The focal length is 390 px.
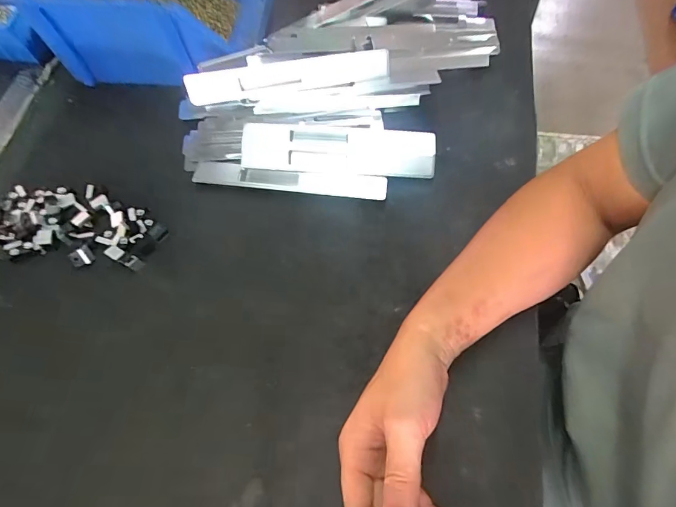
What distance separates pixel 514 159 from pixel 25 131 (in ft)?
1.842

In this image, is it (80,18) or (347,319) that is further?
(80,18)

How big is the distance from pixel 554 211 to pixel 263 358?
0.294m

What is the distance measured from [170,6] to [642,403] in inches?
20.97

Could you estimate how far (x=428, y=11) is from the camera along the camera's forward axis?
0.514 m

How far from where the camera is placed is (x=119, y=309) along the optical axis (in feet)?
1.298

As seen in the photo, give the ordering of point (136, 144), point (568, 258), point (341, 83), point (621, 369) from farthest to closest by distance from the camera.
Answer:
point (136, 144), point (341, 83), point (568, 258), point (621, 369)

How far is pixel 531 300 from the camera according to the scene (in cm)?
34.0

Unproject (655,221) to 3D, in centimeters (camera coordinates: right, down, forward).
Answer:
(22.3, -2.2, 26.2)

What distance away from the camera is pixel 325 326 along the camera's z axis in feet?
1.255

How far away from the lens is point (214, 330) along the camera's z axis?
0.384 m

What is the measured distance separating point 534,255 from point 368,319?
0.526 ft

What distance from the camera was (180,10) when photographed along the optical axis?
0.406 m

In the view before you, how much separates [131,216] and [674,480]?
1.635ft

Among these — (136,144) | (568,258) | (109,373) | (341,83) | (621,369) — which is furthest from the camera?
(136,144)

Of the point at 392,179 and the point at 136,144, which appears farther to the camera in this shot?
the point at 136,144

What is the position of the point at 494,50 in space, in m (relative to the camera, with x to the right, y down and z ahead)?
(0.203, -0.261, 0.496)

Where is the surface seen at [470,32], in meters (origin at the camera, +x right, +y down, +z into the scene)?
(0.174, -0.288, 0.505)

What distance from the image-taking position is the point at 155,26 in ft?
1.391

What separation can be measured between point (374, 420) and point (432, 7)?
1.676ft

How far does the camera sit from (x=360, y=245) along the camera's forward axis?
1.334 feet

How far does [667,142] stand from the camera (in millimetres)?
251

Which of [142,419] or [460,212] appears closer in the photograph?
[142,419]
